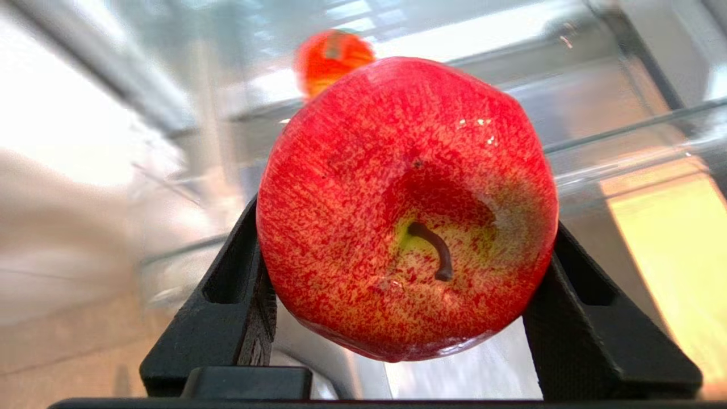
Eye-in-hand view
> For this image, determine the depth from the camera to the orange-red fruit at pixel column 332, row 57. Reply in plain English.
The distance from the camera to the orange-red fruit at pixel column 332, row 57 is 31.9 centimetres.
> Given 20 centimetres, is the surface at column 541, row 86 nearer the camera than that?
no
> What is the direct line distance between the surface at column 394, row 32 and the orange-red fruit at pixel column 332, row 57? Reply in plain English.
The surface at column 394, row 32 and the orange-red fruit at pixel column 332, row 57 sit about 12.0 centimetres from each other.
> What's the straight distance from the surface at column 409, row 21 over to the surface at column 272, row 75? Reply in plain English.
The surface at column 409, row 21 and the surface at column 272, row 75 are 16.2 centimetres apart.
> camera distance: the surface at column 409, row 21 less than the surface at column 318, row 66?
no
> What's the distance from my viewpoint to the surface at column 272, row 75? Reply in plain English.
Looking through the camera, the surface at column 272, row 75 is about 40.1 centimetres away.
